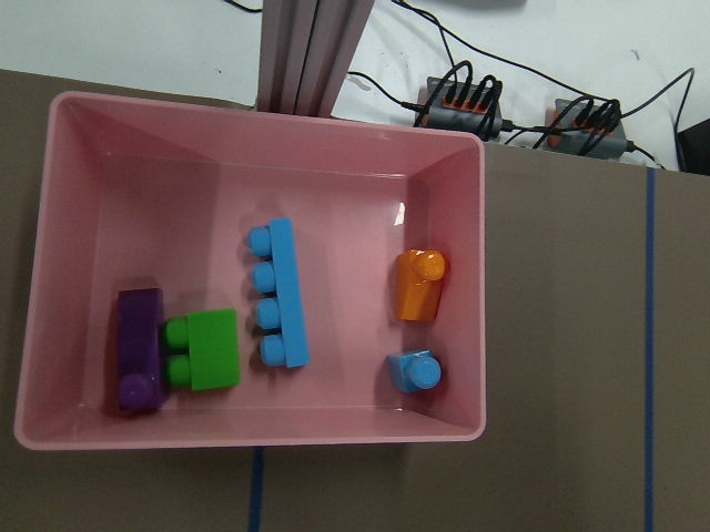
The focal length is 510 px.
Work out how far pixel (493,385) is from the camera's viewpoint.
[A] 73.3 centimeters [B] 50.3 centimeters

B

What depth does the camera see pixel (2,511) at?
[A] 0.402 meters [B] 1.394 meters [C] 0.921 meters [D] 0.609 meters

A

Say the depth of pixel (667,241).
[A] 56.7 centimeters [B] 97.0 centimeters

A

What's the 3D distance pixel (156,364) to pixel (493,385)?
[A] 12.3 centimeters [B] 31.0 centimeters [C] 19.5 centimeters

B

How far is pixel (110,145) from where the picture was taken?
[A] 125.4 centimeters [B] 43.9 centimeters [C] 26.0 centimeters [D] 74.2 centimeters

B

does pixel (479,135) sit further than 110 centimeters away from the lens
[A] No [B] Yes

A

